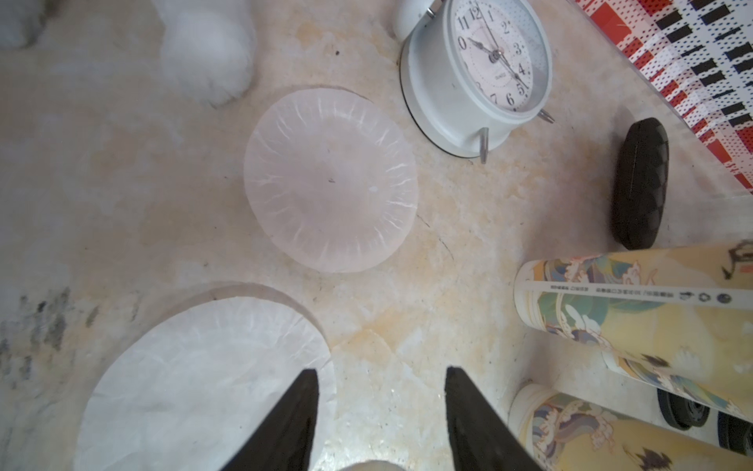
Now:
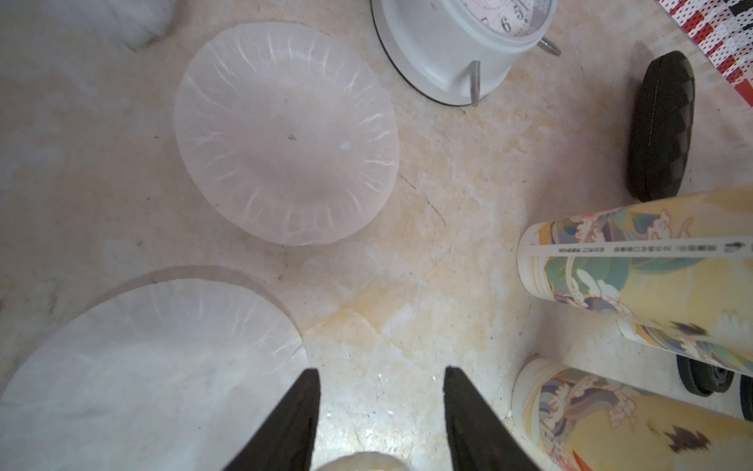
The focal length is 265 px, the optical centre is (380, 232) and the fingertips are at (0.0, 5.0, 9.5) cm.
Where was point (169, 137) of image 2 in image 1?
[236, 177]
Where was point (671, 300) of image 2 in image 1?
[640, 336]
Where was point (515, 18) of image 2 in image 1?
[518, 93]
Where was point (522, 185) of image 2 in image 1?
[520, 227]
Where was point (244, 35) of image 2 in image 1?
[300, 98]
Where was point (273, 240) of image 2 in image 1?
[313, 267]
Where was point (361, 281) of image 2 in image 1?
[380, 305]
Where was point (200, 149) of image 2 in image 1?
[261, 189]
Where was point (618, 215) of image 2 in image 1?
[600, 261]
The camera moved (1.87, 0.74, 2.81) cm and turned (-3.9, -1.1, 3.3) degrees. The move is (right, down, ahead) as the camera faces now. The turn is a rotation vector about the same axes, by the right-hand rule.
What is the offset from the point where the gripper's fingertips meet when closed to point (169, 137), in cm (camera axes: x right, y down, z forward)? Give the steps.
In image 1: (236, 177)
Lens distortion: small
Corrected for the turn = (236, 177) rotated by (3.9, 1.1, -3.3) degrees = (237, 167)
Disparity in x = 237 - 169 = 68 px
Pixels from centre = 237 - 380 = -143 px
Depth = (focal length × move right - pixels from centre × move ahead) / disparity = (265 × 1.87 - (-143) × 2.81) / 68 = (495.55 - (-401.83)) / 68 = 897.38 / 68 = 13.2 cm
Right of the camera ≈ -10.5 cm
Down from the camera ≈ -4.4 cm
From the fingertips = (right, down, depth) - fingertips = (-10.5, -4.4, 13.2) - (0.0, 5.0, 9.5) = (-10.5, -9.4, 3.7) cm
Between the fingers? no
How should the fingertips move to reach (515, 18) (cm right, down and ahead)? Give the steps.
In image 1: (518, 93)
Lens distortion: small
Corrected for the turn = (518, 93) rotated by (3.9, 1.1, -3.3) degrees = (521, 59)
Disparity in y = 59 - 18 = 41 px
Pixels from centre = 59 - 232 = -173 px
Depth = (focal length × move down - pixels from centre × move ahead) / disparity = (265 × 0.74 - (-173) × 2.81) / 41 = (196.1 - (-486.13)) / 41 = 682.23 / 41 = 16.6 cm
Right of the camera ≈ 8.5 cm
Down from the camera ≈ -12.6 cm
From the fingertips = (right, down, depth) - fingertips = (8.5, -12.6, 16.6) - (0.0, 5.0, 9.5) = (8.5, -17.6, 7.1) cm
Between the fingers? no
